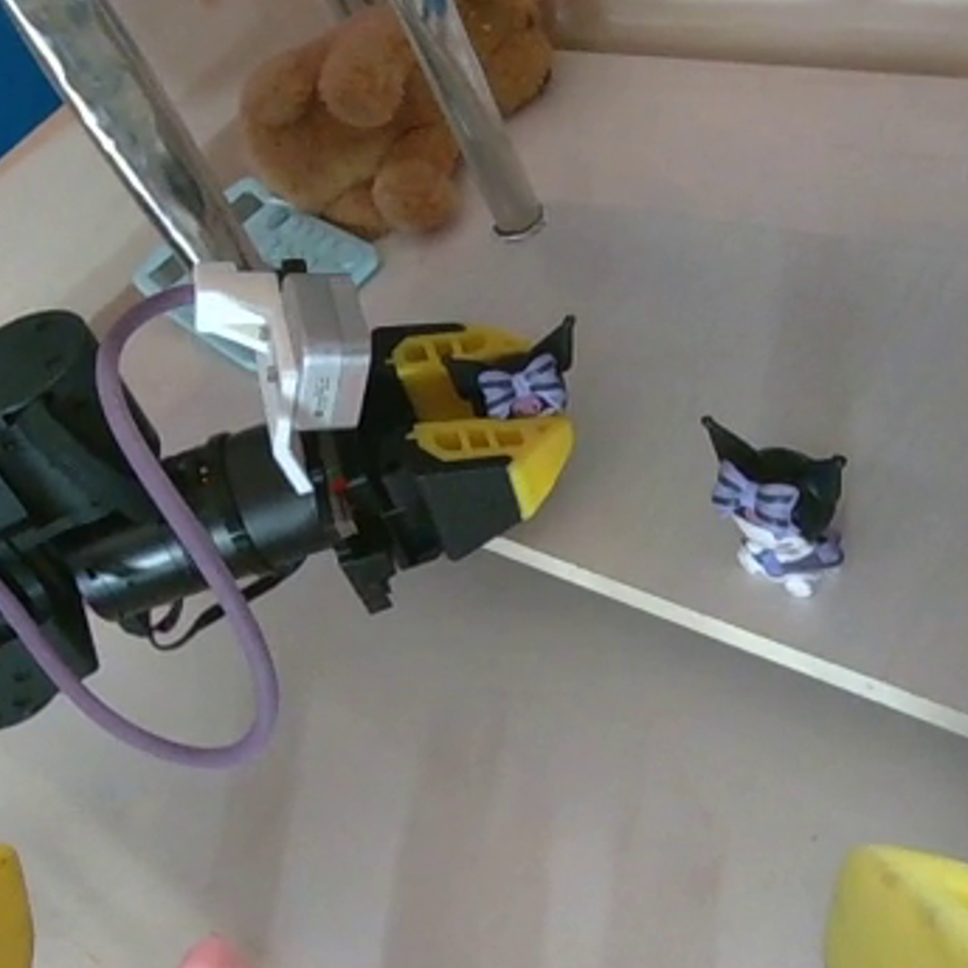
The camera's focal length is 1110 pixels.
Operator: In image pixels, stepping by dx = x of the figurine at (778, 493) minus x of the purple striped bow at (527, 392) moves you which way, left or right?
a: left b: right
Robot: b
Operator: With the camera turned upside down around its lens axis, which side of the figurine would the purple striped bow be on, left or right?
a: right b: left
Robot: a
